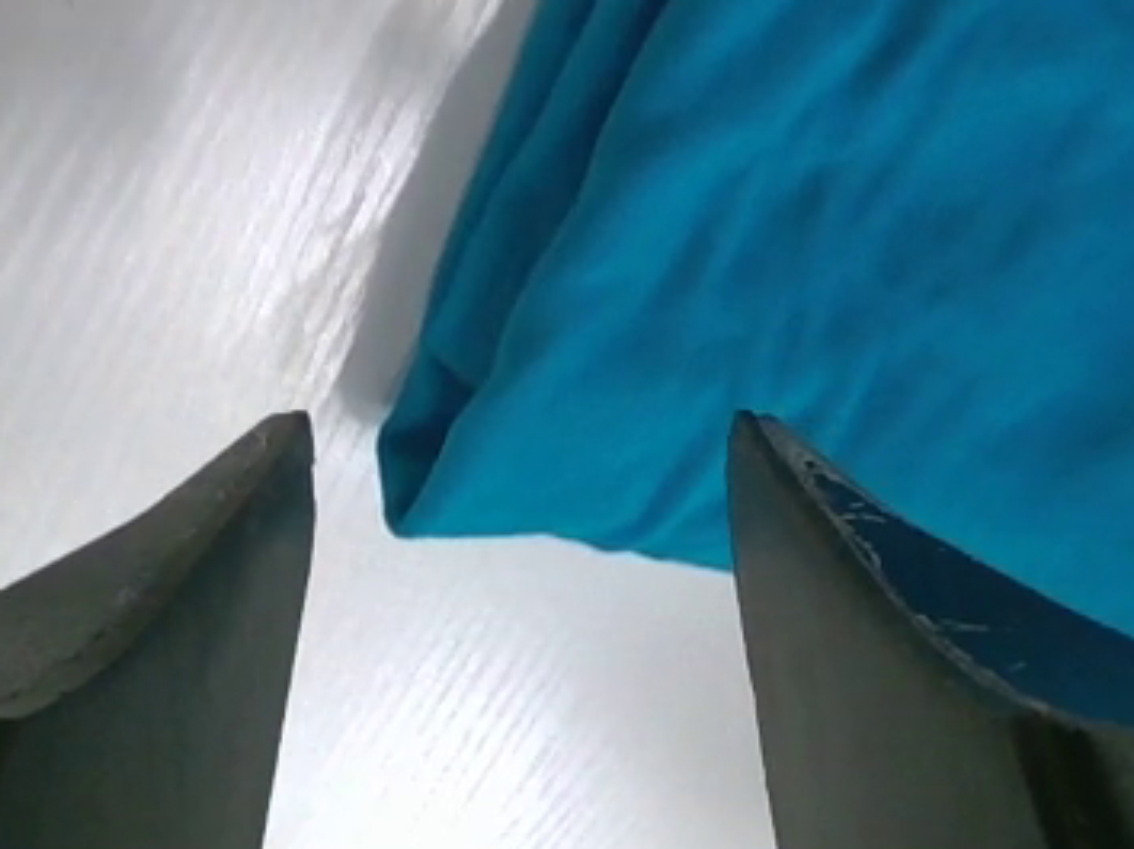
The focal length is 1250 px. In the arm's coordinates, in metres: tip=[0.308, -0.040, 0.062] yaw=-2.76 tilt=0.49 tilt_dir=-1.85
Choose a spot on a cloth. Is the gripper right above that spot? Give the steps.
Cloth: at (1023, 97)
Going straight down, the gripper lands at: (416, 254)
Offset right in the picture ≈ 0.102 m
Offset up in the picture ≈ 0.015 m
Picture right, in the arm's axes = (cos(yaw), sin(yaw)) = (cos(-2.76), sin(-2.76)) = (-0.928, -0.372)
Picture up, in the arm's axes = (-sin(yaw), cos(yaw)) = (0.372, -0.928)
Move = offset right · picture right + offset up · picture up = 0.102 · (-0.928, -0.372) + 0.015 · (0.372, -0.928) = (-0.089, -0.052) m
Target = tip + move = (0.308, -0.040) + (-0.089, -0.052) = (0.219, -0.092) m
Distance to move = √((-0.089)² + (-0.052)²) = 0.103 m
Lined up (within 0.02 m)? 0.103 ≥ 0.02, so no
